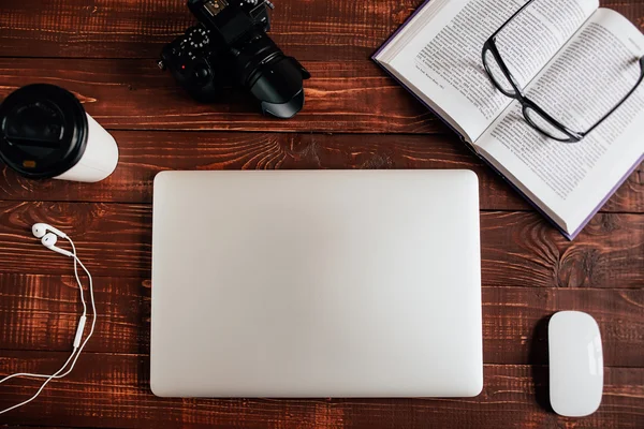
Tell me how far into the scene the glasses lens at 544,126 sits, measured from the camera. (Unit: cm) Digits only.

90.9

How much distance separates the camera from the white wireless mouse at 574,364 in cm? Digits only.

89.2

What is the depth value of the laptop in cm? Digits only.

84.9

In this picture, how far from the camera is the surface at 171,240 in cm? Digits only.

86.1

